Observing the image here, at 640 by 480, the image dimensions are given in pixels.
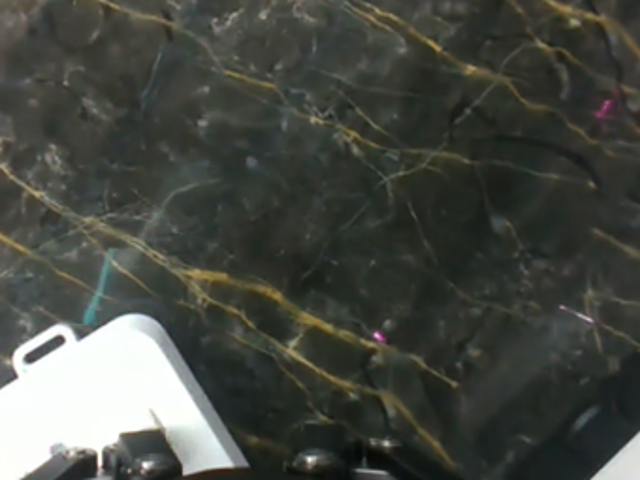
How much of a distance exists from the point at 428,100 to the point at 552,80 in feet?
0.138

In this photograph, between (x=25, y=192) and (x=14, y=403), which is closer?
(x=14, y=403)

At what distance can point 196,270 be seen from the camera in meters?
0.286

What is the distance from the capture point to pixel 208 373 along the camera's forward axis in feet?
0.955

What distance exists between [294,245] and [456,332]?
0.063 metres

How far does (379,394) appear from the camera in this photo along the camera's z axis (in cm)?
29.8

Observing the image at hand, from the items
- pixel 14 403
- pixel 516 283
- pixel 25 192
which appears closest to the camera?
pixel 14 403

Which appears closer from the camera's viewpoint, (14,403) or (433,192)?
(14,403)

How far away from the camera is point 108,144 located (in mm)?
278

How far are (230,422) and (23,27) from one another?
5.91 inches

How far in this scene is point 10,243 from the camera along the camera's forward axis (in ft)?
0.912

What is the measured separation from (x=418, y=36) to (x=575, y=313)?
10.9 cm

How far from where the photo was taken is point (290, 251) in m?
0.289

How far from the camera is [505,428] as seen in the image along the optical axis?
0.304 m

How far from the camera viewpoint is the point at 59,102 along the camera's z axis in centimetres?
27.4

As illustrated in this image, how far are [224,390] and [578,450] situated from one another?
12.4cm

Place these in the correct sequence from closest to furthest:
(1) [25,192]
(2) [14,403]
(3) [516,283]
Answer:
(2) [14,403], (1) [25,192], (3) [516,283]

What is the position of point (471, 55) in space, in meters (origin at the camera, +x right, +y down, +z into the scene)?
(0.051, -0.062, 0.288)

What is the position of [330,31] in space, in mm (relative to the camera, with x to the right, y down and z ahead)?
(3, -70, 282)

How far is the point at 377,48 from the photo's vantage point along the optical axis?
284mm

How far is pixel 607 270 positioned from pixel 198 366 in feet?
0.471

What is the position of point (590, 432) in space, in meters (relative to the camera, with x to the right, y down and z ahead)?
(0.092, 0.066, 0.306)

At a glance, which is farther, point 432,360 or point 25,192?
point 432,360
